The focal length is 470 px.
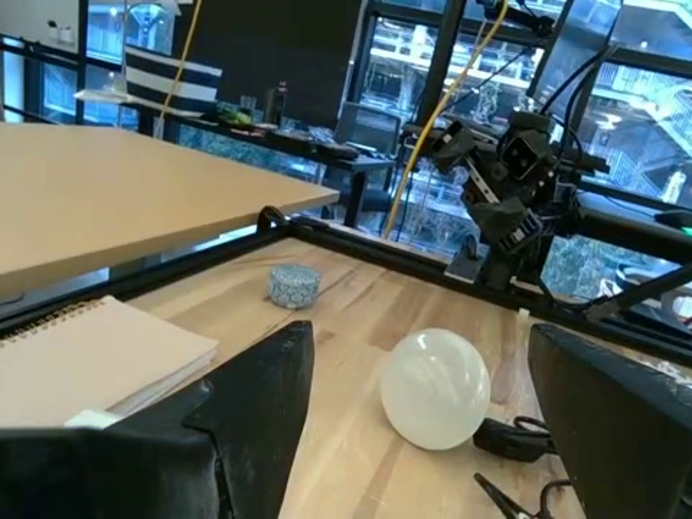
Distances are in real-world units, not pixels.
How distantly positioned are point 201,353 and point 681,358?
65.1 centimetres

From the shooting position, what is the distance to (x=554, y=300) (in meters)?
0.721

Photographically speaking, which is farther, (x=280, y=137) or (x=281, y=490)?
(x=280, y=137)

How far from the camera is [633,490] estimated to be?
0.218 feet

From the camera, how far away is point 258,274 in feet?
2.124

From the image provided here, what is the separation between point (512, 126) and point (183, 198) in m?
0.570

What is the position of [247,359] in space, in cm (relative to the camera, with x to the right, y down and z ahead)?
(-1.8, 1.8, 8.5)

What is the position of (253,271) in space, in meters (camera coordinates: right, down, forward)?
(-0.127, 0.017, 0.650)

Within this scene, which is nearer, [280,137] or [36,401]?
[36,401]

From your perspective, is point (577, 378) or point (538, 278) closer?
point (577, 378)

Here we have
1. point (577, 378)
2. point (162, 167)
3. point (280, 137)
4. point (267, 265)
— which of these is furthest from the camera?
point (280, 137)

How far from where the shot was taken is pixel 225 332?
480 mm

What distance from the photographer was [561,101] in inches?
29.76

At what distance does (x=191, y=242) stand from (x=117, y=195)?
185 mm

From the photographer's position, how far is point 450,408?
1.158 ft

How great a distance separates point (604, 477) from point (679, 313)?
0.866 m

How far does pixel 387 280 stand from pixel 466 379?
37.8 cm

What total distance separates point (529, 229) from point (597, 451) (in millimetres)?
524

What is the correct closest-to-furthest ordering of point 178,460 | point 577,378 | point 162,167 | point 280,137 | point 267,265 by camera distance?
point 178,460, point 577,378, point 267,265, point 162,167, point 280,137

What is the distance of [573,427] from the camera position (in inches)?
3.30

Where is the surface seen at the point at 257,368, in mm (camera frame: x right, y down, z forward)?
(-15, 19, 80)

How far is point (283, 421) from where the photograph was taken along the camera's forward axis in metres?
0.080

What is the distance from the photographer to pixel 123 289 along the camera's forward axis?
19.83 inches
